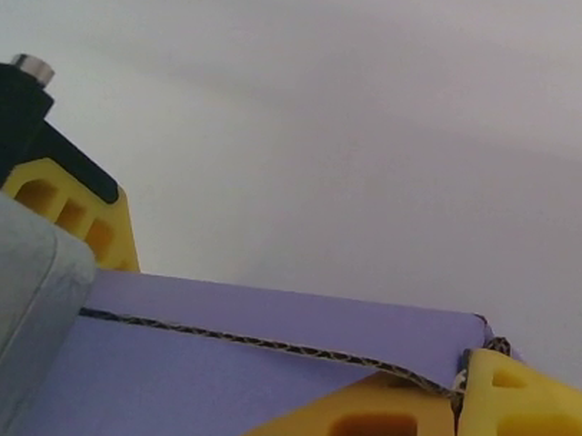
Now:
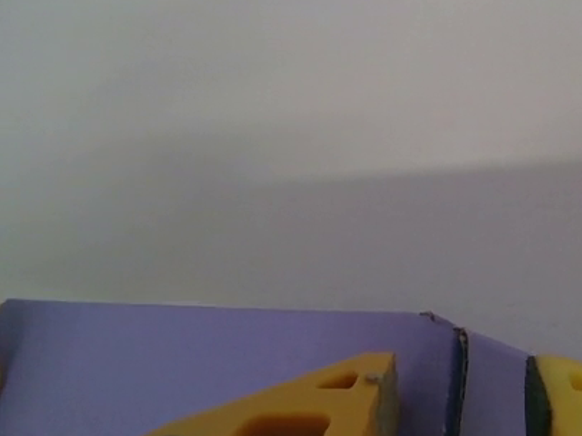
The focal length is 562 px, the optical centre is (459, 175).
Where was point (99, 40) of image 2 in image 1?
out of view
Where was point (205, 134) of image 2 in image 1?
[212, 77]
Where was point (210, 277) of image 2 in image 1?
[177, 229]
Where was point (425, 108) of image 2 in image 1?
[448, 141]
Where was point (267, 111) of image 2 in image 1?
[285, 79]
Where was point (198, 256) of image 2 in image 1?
[170, 202]
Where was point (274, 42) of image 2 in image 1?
[312, 9]
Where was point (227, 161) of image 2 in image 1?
[228, 115]
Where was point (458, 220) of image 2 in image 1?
[449, 266]
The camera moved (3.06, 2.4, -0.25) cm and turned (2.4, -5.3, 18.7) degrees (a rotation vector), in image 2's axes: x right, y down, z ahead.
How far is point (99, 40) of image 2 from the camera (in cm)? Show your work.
Match in image 1: out of view, so can't triangulate
Depth by eye ≈ 41.7 cm
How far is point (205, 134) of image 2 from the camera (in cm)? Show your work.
Match in image 1: (212, 77)
Lens distortion: small
With the camera's turn undone = (212, 77) rotated by (-2.4, 5.3, -18.7) degrees = (258, 176)
Disparity in x = 258 - 205 = 53 px
Pixels from centre = 258 - 459 = -201 px
Depth = (focal length * move right - pixels from centre * move ahead) / disparity = (562 * 3.06 - (-201) * (-0.25)) / 53 = (1719.72 - 50.25) / 53 = 1669.47 / 53 = 31.5 cm
